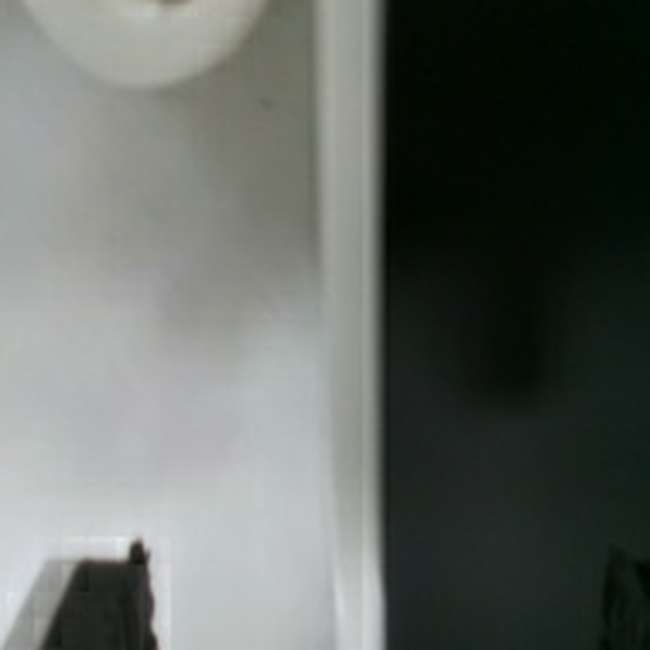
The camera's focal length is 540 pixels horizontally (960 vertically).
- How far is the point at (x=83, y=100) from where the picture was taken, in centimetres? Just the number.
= 9.9
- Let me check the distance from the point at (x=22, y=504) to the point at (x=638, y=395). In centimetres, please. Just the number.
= 12.8
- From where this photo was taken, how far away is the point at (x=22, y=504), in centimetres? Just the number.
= 11.0
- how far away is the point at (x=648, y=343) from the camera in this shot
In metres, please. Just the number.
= 0.113
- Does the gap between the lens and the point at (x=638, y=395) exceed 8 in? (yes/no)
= No
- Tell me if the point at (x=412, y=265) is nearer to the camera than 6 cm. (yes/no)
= No
